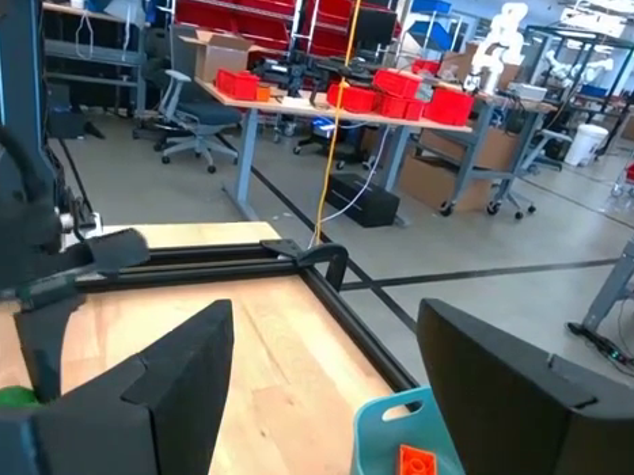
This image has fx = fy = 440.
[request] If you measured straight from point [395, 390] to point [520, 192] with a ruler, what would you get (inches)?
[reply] around 183.2 inches
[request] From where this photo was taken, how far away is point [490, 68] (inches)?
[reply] around 127.1 inches
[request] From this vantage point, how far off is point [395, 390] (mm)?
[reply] around 495 millimetres
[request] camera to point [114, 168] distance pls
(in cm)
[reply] around 304.4 centimetres
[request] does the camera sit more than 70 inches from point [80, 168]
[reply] yes
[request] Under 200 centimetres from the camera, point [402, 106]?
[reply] no
